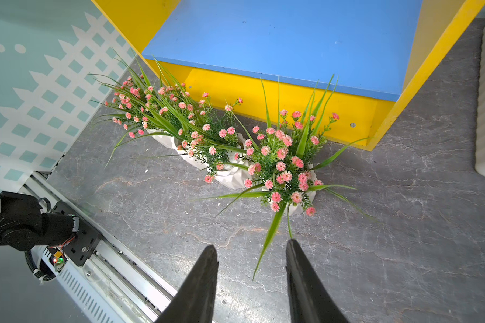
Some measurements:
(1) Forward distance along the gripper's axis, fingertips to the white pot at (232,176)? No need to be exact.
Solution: roughly 209 millimetres
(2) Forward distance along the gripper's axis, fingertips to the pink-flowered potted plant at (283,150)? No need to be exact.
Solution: roughly 94 millimetres
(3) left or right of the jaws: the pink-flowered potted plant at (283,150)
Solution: right
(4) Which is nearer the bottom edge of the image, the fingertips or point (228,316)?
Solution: point (228,316)
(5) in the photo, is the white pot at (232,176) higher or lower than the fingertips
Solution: higher
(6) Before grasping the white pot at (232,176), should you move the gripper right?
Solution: no
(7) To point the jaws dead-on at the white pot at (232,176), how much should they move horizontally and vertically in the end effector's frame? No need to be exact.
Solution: 28 millimetres to the left, then 85 millimetres down
